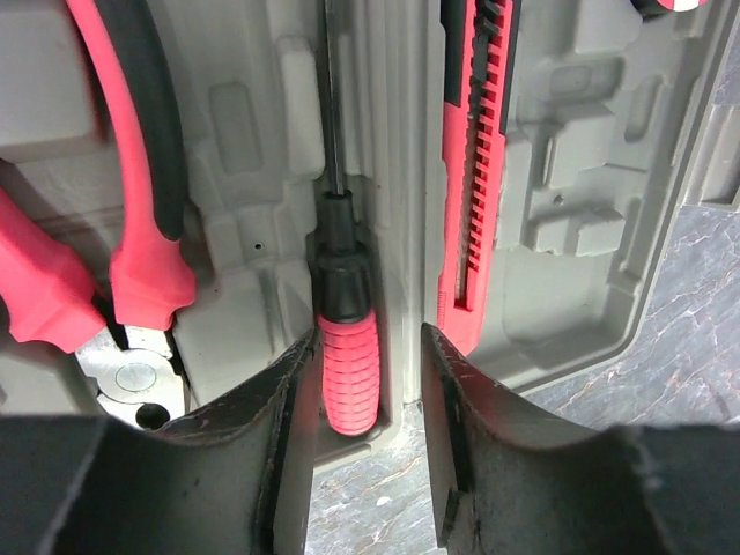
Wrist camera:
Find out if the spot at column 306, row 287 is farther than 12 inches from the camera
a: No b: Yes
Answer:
a
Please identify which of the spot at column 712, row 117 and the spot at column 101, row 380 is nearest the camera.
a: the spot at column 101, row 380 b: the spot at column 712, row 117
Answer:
a
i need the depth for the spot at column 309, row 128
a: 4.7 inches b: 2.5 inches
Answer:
a
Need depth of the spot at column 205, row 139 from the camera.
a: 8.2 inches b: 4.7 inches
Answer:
b
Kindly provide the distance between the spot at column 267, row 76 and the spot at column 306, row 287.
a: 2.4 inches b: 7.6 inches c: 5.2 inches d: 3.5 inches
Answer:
a
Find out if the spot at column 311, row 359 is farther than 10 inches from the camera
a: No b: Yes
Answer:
a
